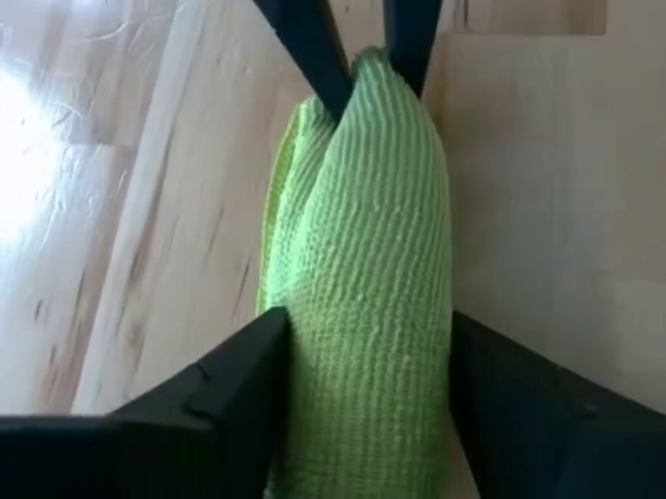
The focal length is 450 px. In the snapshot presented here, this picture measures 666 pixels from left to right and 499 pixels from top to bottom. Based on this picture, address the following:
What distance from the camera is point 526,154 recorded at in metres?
0.116

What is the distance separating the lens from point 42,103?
0.511 feet

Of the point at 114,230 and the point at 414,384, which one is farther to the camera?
the point at 114,230

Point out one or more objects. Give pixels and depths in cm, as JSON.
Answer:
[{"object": "lime green microfiber towel", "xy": [368, 236], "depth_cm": 9.0}]

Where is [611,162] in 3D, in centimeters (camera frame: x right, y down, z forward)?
(6.9, -2.1, 11.1)

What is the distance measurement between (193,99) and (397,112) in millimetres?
75

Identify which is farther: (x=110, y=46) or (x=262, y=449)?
(x=110, y=46)

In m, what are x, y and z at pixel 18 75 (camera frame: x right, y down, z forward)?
(-0.114, -0.063, 0.161)

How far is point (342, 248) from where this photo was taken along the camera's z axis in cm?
9.1

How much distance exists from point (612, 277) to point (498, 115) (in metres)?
0.050

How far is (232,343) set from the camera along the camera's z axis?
0.269 ft

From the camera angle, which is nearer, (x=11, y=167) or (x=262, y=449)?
(x=262, y=449)

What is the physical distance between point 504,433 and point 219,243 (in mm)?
89

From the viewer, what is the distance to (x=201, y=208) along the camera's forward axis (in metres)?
0.134

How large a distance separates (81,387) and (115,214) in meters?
0.053

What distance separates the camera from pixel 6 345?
0.139m

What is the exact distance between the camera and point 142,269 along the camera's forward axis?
0.134 meters

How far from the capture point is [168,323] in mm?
129
